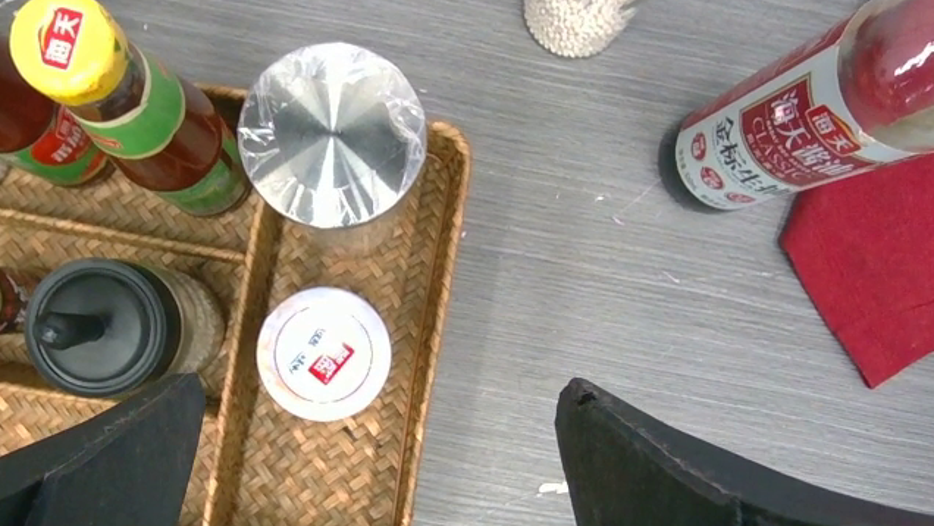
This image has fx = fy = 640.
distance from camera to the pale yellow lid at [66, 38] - 19.3 centimeters
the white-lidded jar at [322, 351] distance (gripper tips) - 14.2 centimeters
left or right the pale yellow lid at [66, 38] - Left
